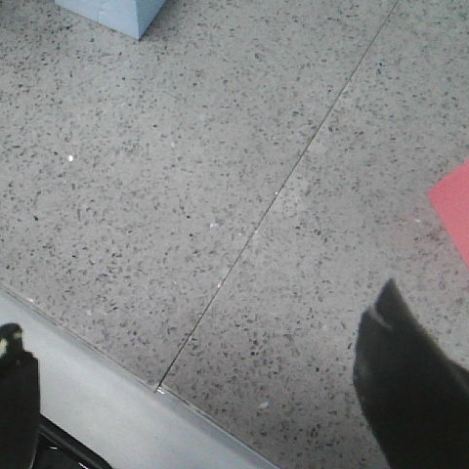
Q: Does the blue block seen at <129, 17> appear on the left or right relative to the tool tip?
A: Looks like left.
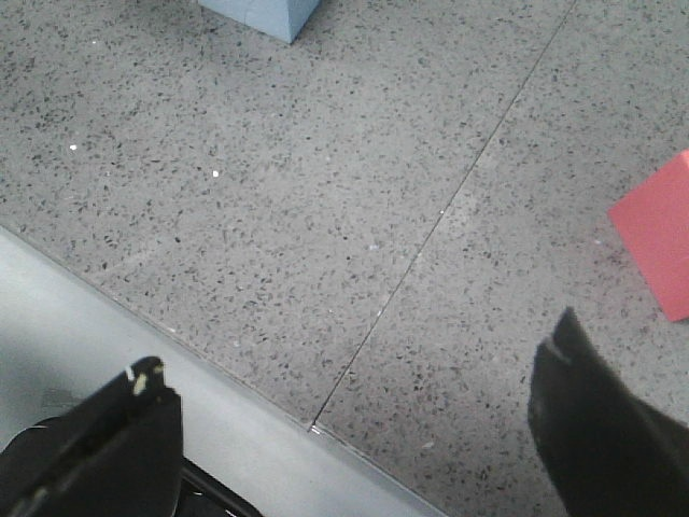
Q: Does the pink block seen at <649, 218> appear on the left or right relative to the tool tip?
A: Looks like right.
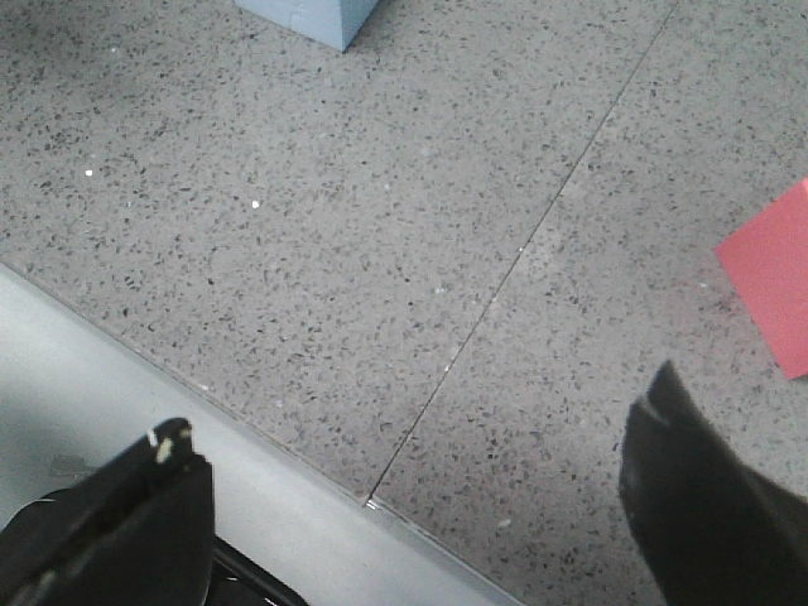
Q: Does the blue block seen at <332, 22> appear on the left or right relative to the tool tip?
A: Looks like left.
